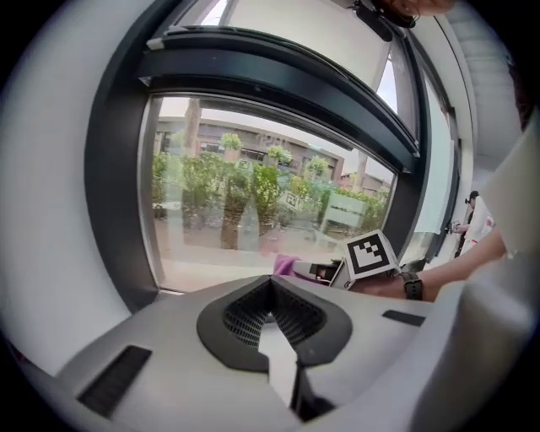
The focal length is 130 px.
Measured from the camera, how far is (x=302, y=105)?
0.699 ft

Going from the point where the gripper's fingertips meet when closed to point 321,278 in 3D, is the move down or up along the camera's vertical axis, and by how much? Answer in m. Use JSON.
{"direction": "down", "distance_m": 0.060}

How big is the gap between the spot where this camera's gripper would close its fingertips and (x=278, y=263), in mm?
194

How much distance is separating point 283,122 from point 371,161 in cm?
34.4

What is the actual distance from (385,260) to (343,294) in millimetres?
122

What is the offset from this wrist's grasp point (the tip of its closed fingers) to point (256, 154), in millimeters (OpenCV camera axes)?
(-42, -208, 202)

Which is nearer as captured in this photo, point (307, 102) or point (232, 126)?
point (307, 102)

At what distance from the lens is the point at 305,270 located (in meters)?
0.235

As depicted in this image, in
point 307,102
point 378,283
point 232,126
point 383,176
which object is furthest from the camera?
point 383,176

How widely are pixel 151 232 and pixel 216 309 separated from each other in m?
0.407

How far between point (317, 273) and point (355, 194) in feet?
1.142

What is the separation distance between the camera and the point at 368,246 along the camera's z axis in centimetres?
15.3

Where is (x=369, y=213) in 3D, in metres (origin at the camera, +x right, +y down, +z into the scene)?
(0.412, -0.002, 0.442)

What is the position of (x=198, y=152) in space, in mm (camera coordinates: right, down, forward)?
(-175, -155, 275)

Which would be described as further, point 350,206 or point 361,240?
point 350,206

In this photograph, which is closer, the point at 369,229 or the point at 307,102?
the point at 307,102

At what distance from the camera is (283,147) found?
31.4 cm

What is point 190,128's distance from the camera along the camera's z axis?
243mm

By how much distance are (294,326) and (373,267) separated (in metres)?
0.136

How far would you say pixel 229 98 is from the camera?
208 mm

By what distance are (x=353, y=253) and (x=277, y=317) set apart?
5.51 inches

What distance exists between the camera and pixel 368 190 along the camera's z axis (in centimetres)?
40.7

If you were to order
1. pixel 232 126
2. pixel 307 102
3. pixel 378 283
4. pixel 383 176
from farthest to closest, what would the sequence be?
pixel 383 176, pixel 232 126, pixel 307 102, pixel 378 283

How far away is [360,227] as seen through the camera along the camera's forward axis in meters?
0.460

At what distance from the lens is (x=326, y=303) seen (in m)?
0.061

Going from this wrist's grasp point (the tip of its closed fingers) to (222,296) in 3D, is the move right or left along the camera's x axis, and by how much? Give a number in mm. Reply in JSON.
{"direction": "left", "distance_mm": 37}

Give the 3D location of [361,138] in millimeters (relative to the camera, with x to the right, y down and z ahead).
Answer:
(241, -198, 261)
